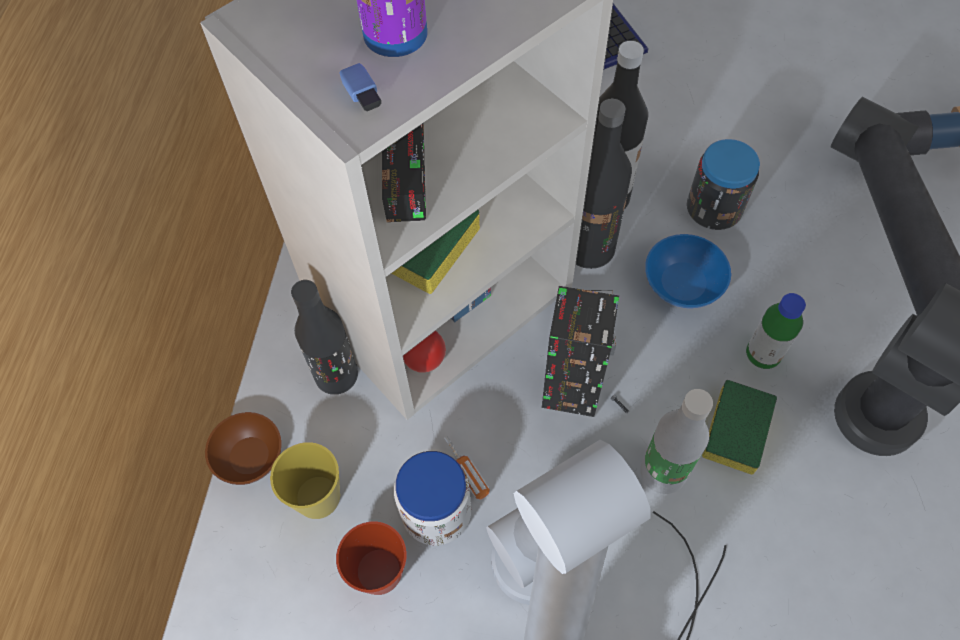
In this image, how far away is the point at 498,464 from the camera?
1.166 metres

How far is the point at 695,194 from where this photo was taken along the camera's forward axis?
1.296 metres

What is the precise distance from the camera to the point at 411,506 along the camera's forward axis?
40.33 inches

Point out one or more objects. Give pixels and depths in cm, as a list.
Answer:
- box [578,350]: 103.2 cm
- screwdriver [472,472]: 113.9 cm

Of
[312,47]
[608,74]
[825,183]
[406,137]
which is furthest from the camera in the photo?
[608,74]

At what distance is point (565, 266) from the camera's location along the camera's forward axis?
1.229 metres

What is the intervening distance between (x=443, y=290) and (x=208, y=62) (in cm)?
57.0

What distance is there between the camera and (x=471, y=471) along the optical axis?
1140mm

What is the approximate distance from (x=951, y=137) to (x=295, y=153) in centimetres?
97.5

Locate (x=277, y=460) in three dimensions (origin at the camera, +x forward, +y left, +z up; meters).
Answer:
(1.079, 0.245, -0.170)

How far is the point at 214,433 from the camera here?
1.160 m

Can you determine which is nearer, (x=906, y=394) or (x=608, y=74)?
(x=906, y=394)

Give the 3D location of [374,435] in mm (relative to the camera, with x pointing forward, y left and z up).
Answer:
(1188, 140, -154)

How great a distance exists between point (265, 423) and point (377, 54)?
1.896 feet

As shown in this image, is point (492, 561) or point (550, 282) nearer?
point (492, 561)

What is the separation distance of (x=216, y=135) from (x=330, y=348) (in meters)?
0.495

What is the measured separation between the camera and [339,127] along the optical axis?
0.731m

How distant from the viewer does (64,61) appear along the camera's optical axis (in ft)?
3.189
